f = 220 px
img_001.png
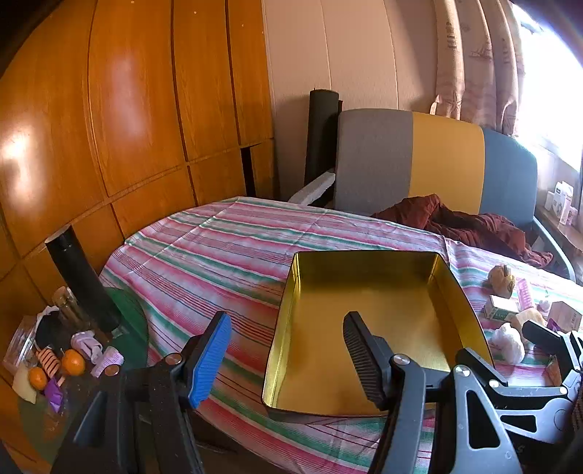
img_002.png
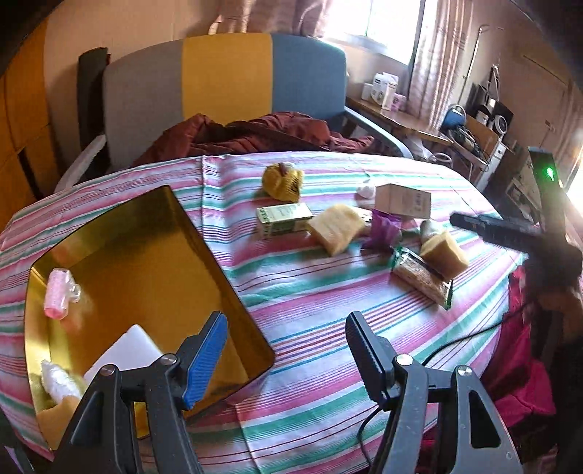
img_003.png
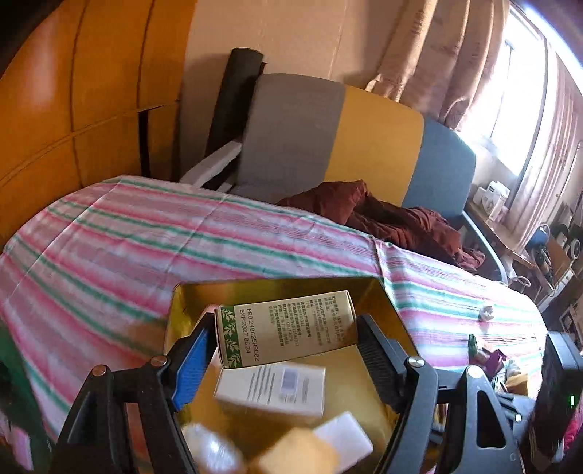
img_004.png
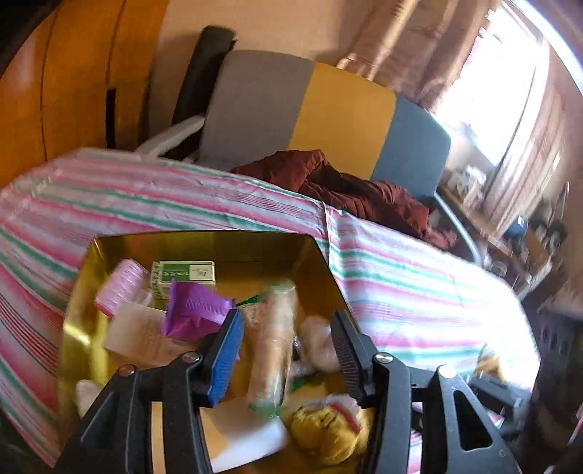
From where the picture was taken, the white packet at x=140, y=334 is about 14.1 centimetres away.
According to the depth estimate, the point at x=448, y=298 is 37.2 centimetres from the camera.
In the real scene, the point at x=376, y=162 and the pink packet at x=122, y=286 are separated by 97.4 centimetres, point to point.
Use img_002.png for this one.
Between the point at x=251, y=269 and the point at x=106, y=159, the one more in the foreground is the point at x=251, y=269.
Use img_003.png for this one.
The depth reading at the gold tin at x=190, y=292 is 25.2 centimetres.
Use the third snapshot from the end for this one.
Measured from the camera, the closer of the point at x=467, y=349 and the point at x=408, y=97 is the point at x=467, y=349.
